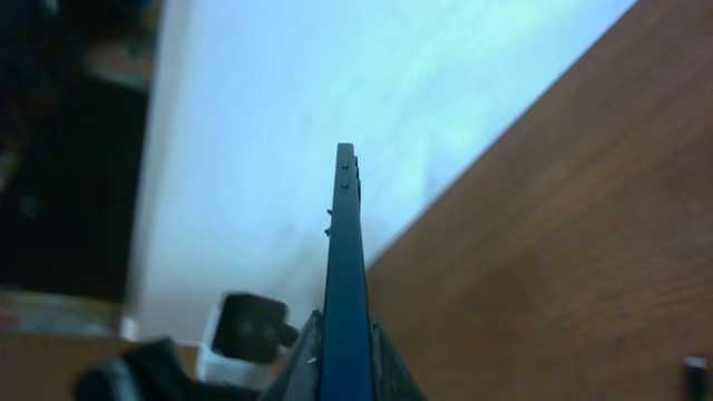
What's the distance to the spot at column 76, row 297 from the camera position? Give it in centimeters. about 106.5 cm
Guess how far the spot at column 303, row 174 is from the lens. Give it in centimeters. about 48.3 cm
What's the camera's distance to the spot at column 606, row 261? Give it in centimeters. about 30.0 cm
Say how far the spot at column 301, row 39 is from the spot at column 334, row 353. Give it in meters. about 0.335 m
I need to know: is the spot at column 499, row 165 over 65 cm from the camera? no
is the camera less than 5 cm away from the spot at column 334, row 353 no
